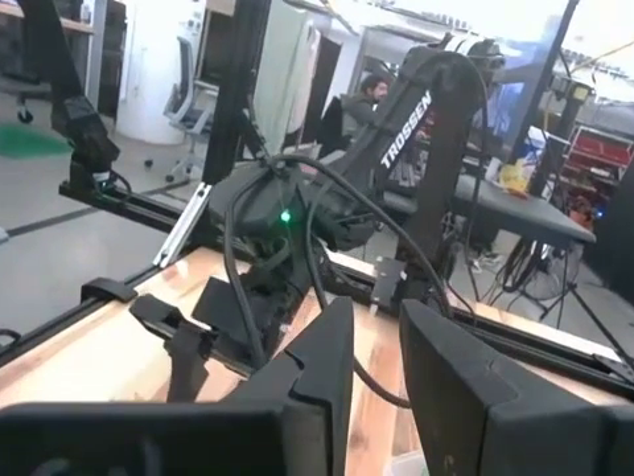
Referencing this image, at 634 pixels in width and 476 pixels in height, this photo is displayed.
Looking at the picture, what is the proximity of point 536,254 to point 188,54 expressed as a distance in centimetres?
359.6

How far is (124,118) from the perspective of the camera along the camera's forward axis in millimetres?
4297

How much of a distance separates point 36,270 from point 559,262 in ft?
11.93

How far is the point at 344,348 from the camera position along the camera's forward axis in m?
0.08

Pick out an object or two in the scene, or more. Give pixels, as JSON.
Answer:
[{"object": "person", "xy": [369, 93]}]

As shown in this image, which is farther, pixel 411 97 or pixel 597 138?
pixel 597 138

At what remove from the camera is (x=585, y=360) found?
68.6 centimetres

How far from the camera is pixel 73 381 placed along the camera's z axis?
40.3 cm

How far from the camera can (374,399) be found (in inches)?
19.15

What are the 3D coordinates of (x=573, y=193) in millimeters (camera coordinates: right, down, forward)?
(2921, -503, 4714)

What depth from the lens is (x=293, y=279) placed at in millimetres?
368

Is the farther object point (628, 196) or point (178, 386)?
point (628, 196)

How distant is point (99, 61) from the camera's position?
4.06m

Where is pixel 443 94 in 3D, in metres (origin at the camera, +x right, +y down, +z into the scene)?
(0.149, -0.169, 0.500)

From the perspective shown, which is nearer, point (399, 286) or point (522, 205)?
point (399, 286)

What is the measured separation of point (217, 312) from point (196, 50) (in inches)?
168.46

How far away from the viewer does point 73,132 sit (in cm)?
73.0

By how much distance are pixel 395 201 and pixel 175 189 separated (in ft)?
9.00
